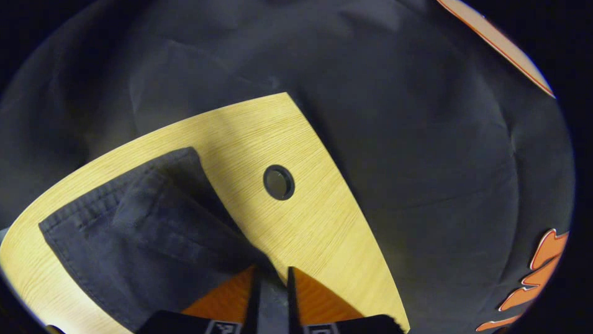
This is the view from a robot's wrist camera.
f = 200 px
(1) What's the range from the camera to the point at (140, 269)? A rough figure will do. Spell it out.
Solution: five inches
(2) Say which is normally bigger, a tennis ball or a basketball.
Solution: A basketball is normally bigger than a tennis ball.
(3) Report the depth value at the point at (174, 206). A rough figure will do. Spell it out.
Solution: eight inches
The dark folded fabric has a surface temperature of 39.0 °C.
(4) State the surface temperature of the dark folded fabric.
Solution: The surface temperature of the dark folded fabric is 39.0 °C.
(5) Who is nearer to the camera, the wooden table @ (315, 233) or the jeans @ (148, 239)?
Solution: the jeans
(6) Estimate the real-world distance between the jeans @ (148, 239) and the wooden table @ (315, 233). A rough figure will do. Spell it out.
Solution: ten inches
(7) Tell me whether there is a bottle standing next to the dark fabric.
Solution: No, there is no bottle next to the dark fabric.
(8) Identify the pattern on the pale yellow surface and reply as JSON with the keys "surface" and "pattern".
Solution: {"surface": "pale yellow", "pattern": "wood grain"}
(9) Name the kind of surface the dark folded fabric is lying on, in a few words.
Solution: A light wood-grain tabletop
